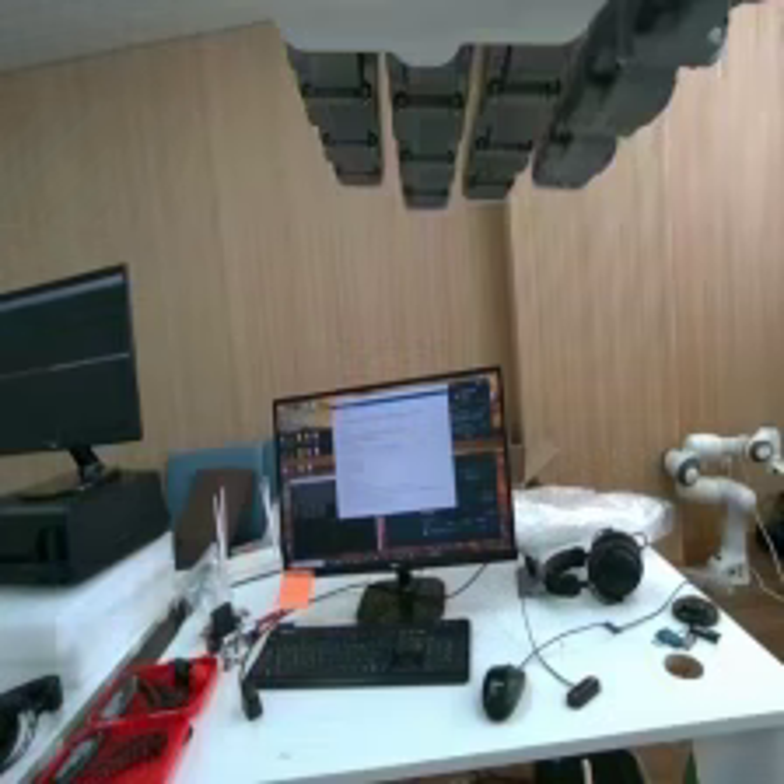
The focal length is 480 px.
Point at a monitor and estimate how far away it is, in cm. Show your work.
Position in the image: (400, 477)
Endpoints: (281, 500), (508, 482)
Size in the image = √((508 - 281)² + (500 - 482)²) = 228 px
Physical size ≈ 52.1 cm
Distance = focal length · physical size / size in the image = 480 · 52.1 / 228 = 109.7 cm
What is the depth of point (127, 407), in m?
1.15
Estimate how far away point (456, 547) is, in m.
1.05
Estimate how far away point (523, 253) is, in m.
2.57
